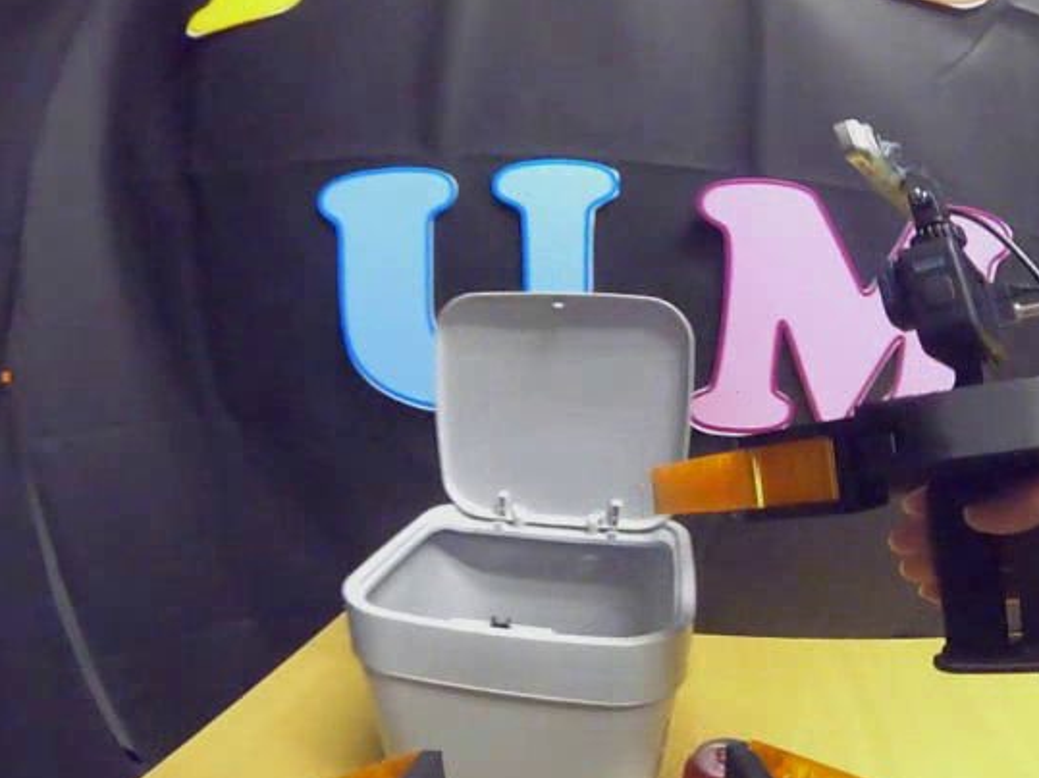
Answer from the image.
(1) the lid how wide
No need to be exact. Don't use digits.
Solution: one hundred ninety-seven millimetres
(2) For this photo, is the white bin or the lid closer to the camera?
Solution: the lid
